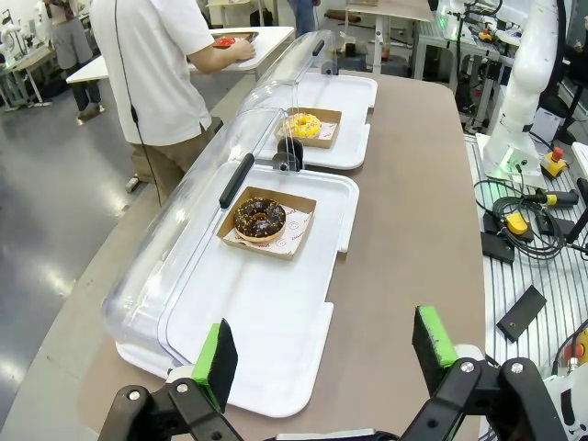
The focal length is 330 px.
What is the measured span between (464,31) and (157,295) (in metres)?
2.75

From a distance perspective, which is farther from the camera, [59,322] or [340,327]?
[59,322]

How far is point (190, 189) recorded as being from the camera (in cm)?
43.1

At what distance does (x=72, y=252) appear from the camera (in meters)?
1.73

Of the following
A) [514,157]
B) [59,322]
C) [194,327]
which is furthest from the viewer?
[59,322]

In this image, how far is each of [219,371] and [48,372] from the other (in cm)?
177.7

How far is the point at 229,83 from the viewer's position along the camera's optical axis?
2955 millimetres

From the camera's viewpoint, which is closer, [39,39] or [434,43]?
[434,43]

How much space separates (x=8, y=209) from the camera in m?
2.05

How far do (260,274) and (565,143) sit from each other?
307.4cm

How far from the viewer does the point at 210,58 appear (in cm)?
85.8

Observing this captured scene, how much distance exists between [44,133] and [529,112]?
3.95 meters

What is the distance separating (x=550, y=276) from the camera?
65.7 cm

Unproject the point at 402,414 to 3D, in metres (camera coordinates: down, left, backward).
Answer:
(0.258, -0.149, -0.385)

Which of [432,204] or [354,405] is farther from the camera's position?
[432,204]

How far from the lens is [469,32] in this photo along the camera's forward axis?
2029 millimetres

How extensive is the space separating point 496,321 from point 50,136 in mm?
3761

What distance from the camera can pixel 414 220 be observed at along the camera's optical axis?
604 millimetres

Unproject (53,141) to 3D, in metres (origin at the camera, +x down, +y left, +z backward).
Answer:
(-0.833, 2.368, -2.620)

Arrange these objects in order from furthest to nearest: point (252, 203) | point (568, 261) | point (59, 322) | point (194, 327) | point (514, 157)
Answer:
point (59, 322) → point (514, 157) → point (568, 261) → point (252, 203) → point (194, 327)

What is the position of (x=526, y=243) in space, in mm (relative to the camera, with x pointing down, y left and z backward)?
(46, -610, -719)

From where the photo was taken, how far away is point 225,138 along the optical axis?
491 mm

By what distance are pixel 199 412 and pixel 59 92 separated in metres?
4.94
